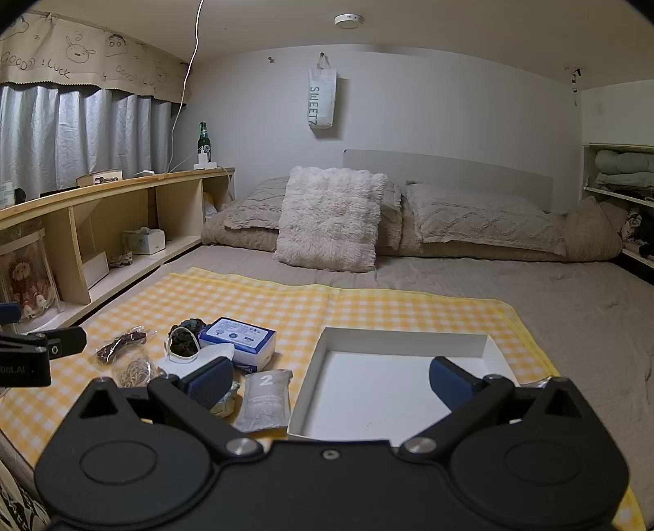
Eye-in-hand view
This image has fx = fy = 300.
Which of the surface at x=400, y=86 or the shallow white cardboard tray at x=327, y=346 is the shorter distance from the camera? The shallow white cardboard tray at x=327, y=346, by the look of it.
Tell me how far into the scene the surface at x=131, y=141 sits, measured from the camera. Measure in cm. I'd say 97.6 cm.
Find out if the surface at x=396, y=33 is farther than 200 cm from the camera no
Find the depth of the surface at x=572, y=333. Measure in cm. I'd say 57.8 cm.
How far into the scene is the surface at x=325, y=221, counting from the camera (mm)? It's about 990 mm away.
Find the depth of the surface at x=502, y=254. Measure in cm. Maybe 108.2 cm.
